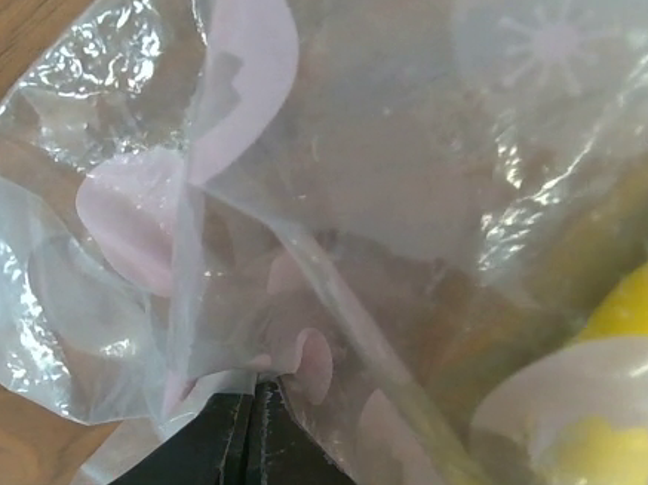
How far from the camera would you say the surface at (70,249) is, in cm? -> 14.2 cm.
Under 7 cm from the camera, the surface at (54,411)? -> No.
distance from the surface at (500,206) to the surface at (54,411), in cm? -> 13.9 cm.
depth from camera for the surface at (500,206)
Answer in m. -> 0.118 m.
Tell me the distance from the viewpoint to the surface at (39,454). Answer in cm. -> 19.9 cm.
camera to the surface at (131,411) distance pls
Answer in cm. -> 16.4 cm.
